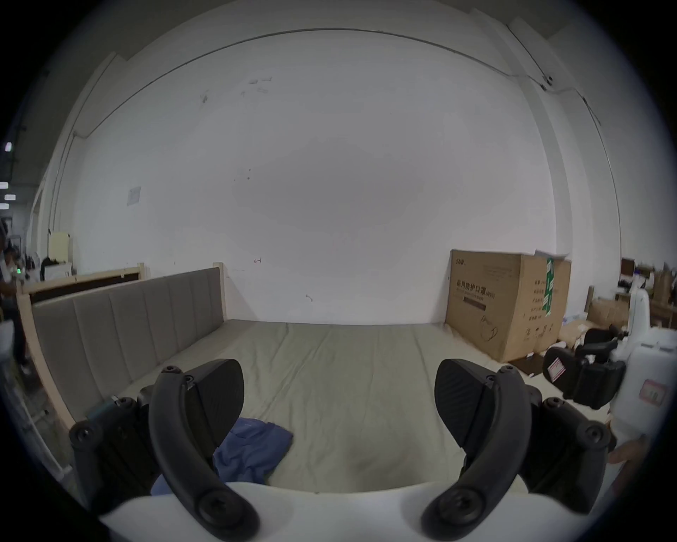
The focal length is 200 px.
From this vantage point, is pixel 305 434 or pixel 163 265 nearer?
pixel 305 434

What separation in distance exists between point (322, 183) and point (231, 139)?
30.35 inches

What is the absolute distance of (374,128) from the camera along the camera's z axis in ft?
3.600

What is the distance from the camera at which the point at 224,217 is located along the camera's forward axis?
1149mm

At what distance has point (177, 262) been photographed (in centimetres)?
117.0

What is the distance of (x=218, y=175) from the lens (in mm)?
1114

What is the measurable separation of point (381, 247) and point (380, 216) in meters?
0.187

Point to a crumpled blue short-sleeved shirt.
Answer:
[252,451]

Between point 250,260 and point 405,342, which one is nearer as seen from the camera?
point 405,342

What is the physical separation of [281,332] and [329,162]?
1.047 metres

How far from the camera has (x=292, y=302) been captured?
3.991 ft

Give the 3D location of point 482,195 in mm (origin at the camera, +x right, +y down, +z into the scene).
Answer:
(1036, -552, 1143)

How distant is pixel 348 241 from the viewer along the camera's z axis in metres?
1.182

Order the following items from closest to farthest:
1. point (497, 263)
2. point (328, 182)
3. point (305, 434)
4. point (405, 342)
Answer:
point (305, 434) < point (497, 263) < point (405, 342) < point (328, 182)

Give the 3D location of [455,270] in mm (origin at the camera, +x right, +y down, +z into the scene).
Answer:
(750, -12, 1150)

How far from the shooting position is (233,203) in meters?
1.140

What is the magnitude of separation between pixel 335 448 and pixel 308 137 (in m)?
1.497

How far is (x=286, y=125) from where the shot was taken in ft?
3.562
